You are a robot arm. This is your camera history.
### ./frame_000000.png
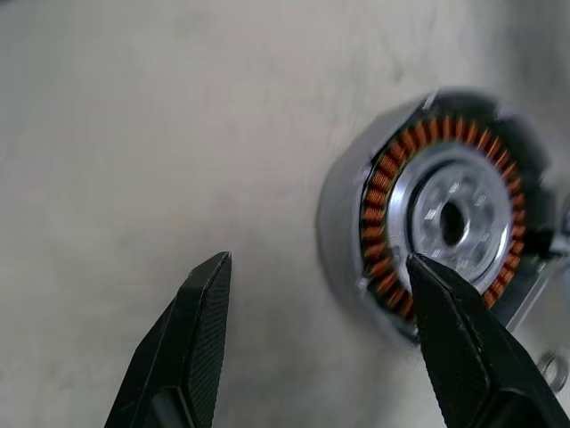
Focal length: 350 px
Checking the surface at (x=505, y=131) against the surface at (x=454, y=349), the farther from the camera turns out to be the surface at (x=505, y=131).
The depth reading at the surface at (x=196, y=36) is 4.4 inches.
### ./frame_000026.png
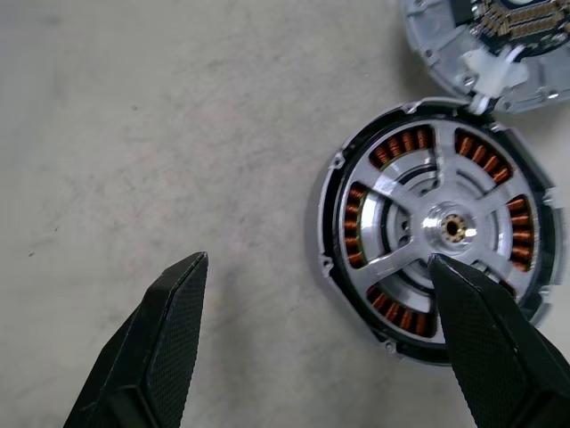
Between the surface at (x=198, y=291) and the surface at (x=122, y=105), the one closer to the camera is the surface at (x=198, y=291).
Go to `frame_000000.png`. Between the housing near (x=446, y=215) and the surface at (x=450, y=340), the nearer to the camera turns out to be the surface at (x=450, y=340).
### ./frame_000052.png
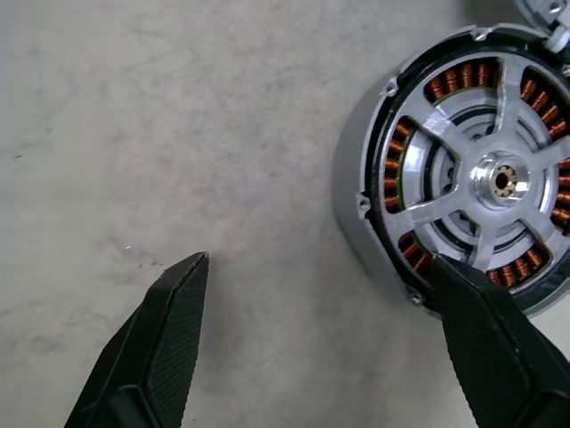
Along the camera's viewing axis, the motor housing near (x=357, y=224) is 4.1 inches out.
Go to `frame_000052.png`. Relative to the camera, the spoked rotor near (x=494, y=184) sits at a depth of 4.1 inches.
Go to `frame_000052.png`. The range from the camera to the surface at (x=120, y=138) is 4.2 inches.
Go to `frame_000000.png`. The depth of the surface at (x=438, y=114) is 4.8 inches.
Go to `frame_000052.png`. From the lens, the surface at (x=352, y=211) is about 4.1 inches away.
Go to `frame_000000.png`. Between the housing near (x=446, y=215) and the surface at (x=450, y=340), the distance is 2.3 inches.
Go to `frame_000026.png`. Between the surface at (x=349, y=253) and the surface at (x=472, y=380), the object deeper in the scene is the surface at (x=349, y=253).
